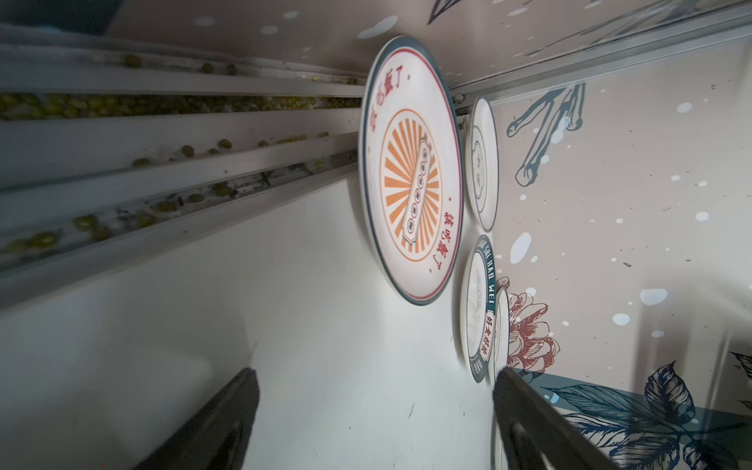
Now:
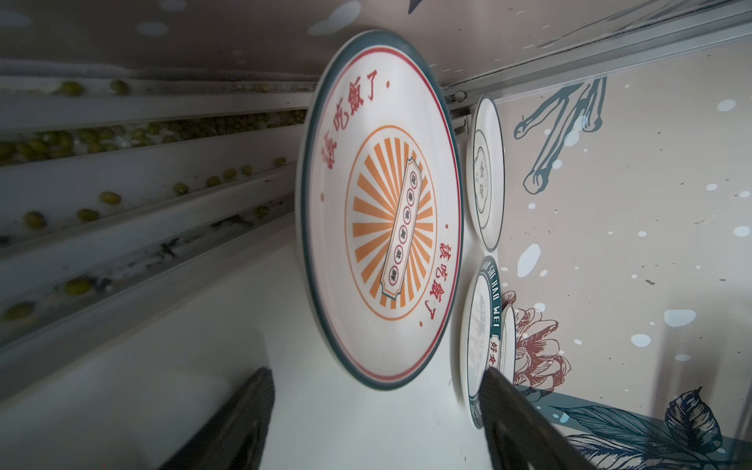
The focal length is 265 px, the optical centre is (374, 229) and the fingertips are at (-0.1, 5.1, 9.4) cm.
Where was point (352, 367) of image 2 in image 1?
[387, 272]
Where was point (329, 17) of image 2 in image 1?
[375, 25]
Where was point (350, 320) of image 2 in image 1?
[384, 242]
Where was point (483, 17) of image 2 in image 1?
[480, 28]
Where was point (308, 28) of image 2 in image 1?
[358, 33]
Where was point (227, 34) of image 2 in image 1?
[307, 36]
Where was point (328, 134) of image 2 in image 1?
[373, 106]
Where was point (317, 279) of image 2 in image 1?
[370, 204]
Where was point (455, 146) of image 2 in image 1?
[457, 133]
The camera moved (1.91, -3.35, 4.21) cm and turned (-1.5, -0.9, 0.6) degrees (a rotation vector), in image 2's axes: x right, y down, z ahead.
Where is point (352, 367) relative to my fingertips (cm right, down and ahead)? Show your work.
Same point in image 1: (387, 272)
Lens distortion: small
Without the rotation = (387, 272) rotated by (1.5, 0.9, -0.6) degrees = (392, 265)
Parallax in y = 265 - 367 = -102 px
Pixels from centre = 265 - 229 = 36 px
Depth = (focal length * move down - pixels from centre * move ahead) / parallax = (265 * (-3.35) - 36 * 4.21) / (-102) = (-887.75 - 151.56) / (-102) = -1039.31 / (-102) = 10.2 cm
Right of the camera: about -0.9 cm
Down from the camera: about 5.0 cm
Offset = (right, down, depth) - fingertips = (-0.9, 5.0, 10.2) - (-0.1, 5.1, 9.4) = (-0.8, -0.1, 0.8) cm
Between the fingers? maybe
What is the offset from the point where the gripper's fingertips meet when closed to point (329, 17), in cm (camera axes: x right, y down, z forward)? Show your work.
Same point in image 1: (375, 25)
Lens distortion: small
Without the rotation = (375, 25) rotated by (1.5, 0.9, -0.6) degrees = (377, 14)
Parallax in x = 377 - 329 = 48 px
Pixels from centre = 377 - 374 = 3 px
Depth = (focal length * move right - pixels from centre * move ahead) / parallax = (265 * 1.91 - 3 * 4.21) / 48 = (506.15 - 12.63) / 48 = 493.52 / 48 = 10.3 cm
Right of the camera: about -1.8 cm
Down from the camera: about -7.7 cm
Offset = (right, down, depth) - fingertips = (-1.8, -7.7, 10.3) - (-0.1, 5.1, 9.4) = (-1.7, -12.8, 0.9) cm
Between the fingers? no
